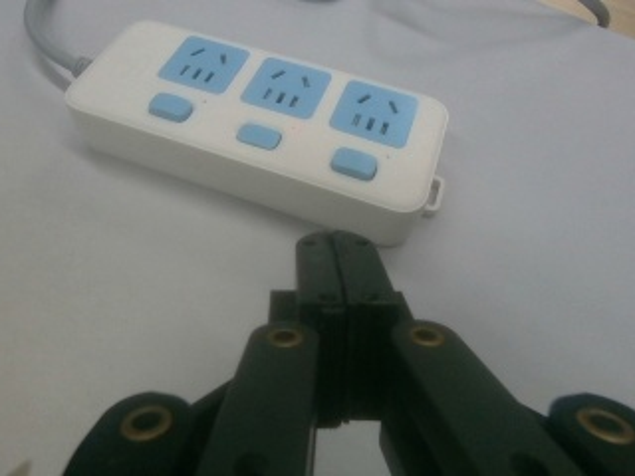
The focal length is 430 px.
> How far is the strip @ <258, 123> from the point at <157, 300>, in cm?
8.6
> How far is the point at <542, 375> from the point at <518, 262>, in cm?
5.0
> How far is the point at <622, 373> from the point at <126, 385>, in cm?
19.1
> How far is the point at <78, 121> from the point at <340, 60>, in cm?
15.0
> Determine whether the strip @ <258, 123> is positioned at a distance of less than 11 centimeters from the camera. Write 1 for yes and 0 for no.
0
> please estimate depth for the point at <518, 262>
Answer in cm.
19.8
